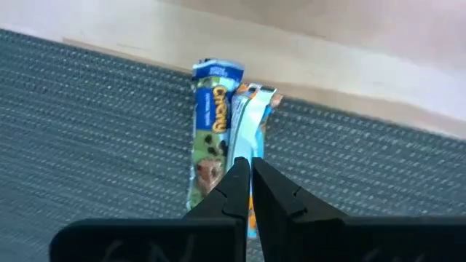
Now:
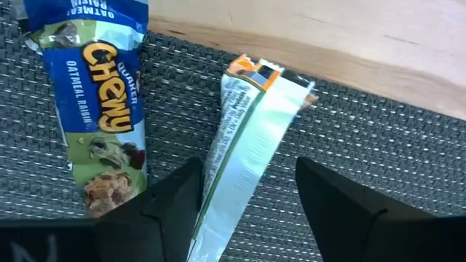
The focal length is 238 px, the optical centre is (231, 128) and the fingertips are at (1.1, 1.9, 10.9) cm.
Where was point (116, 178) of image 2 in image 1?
[214, 161]
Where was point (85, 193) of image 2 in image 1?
[197, 167]
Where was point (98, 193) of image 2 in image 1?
[205, 169]
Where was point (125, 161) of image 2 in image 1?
[221, 150]
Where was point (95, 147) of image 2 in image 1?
[207, 140]
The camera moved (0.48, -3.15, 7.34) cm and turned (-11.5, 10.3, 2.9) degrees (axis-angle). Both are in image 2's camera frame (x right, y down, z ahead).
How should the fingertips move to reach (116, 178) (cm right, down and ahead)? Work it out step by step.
In image 1: (214, 161)
Lens distortion: small
Corrected for the turn = (214, 161) rotated by (11.5, -10.3, -2.9) degrees = (171, 115)
Parallax in y = 115 - 178 = -63 px
Pixels from centre = 115 - 128 = -13 px
Depth = (focal length · move down - pixels from centre · move ahead) / parallax = (238 · (-3.15) - (-13) · 7.34) / (-63) = (-749.7 - (-95.42)) / (-63) = -654.28 / (-63) = 10.4 cm
Right of the camera = (x - centre x) · depth / focal length = (116 - 231) · 10.4 / 238 = -5.0 cm
Down from the camera = (y - centre y) · depth / focal length = (178 - 128) · 10.4 / 238 = 2.2 cm
Offset = (right, down, depth) - fingertips = (-5.0, 2.2, 10.4) - (1.1, 1.9, 10.9) = (-6.1, 0.3, -0.5) cm
Between the fingers? no
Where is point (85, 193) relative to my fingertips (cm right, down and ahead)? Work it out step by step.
In image 1: (197, 167)
Lens distortion: small
Corrected for the turn = (197, 167) rotated by (11.5, -10.3, -2.9) degrees = (153, 122)
Parallax in y = 122 - 193 = -71 px
Pixels from centre = 122 - 128 = -6 px
Depth = (focal length · move down - pixels from centre · move ahead) / parallax = (238 · (-3.15) - (-6) · 7.34) / (-71) = (-749.7 - (-44.04)) / (-71) = -705.66 / (-71) = 9.9 cm
Right of the camera = (x - centre x) · depth / focal length = (85 - 231) · 9.9 / 238 = -6.1 cm
Down from the camera = (y - centre y) · depth / focal length = (193 - 128) · 9.9 / 238 = 2.7 cm
Offset = (right, down, depth) - fingertips = (-6.1, 2.7, 9.9) - (1.1, 1.9, 10.9) = (-7.2, 0.8, -1.0) cm
Between the fingers? no
